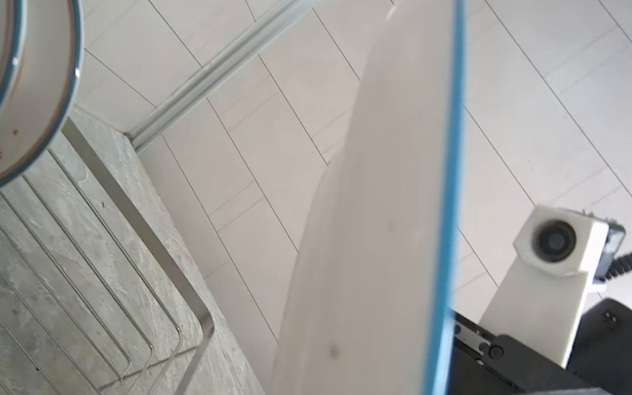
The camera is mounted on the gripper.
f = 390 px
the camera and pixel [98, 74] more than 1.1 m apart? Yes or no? No.
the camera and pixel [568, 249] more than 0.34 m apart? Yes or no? No.
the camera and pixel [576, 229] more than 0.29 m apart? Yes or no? No.
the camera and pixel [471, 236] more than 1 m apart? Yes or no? No.
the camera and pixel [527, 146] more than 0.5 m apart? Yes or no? Yes.
